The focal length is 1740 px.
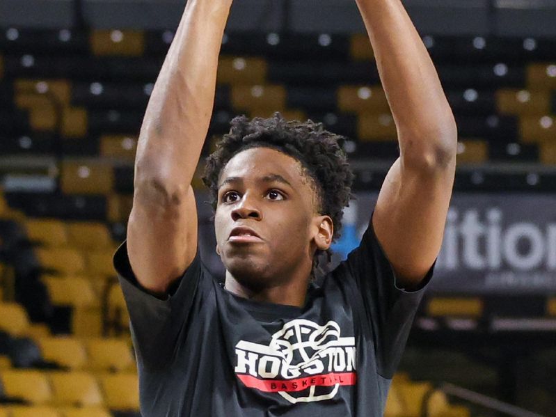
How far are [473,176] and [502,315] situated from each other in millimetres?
1398

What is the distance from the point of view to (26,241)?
12.4 metres

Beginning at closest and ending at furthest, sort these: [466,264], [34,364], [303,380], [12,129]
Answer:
[303,380], [34,364], [466,264], [12,129]

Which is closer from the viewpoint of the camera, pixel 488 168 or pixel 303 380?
pixel 303 380

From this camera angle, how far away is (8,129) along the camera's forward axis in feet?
48.5

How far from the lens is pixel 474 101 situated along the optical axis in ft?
50.6

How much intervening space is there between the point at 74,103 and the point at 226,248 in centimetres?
1212

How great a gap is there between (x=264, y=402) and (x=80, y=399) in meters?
6.57

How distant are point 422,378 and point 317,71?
3508mm

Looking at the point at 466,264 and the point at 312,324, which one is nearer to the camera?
the point at 312,324

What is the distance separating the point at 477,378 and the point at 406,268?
397 inches

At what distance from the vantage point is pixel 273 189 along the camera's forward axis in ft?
11.2

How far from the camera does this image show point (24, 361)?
1041 centimetres

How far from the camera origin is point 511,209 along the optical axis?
12.5 meters

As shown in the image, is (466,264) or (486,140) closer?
(466,264)

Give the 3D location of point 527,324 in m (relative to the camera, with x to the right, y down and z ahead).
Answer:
(1.82, 0.85, 12.68)

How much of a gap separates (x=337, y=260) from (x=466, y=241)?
353 cm

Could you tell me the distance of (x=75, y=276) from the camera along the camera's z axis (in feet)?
40.3

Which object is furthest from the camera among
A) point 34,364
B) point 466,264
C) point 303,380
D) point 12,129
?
point 12,129

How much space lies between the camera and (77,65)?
15.4m

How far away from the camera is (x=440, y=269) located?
40.9 feet

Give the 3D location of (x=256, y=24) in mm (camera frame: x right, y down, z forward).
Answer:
(-202, -1724, 16269)

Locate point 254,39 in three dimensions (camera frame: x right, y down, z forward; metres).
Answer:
(-0.21, -1.54, 15.81)
